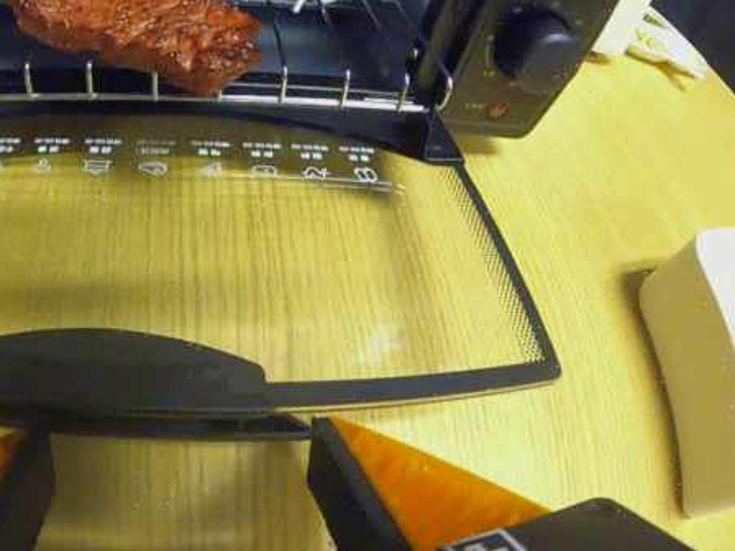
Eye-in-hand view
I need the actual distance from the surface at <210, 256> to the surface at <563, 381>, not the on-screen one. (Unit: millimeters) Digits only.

161

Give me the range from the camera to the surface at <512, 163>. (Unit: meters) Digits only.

0.282

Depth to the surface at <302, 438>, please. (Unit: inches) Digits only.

6.7

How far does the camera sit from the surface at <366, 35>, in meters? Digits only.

0.229

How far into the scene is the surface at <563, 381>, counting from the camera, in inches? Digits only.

8.7

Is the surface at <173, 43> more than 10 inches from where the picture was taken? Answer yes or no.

No.

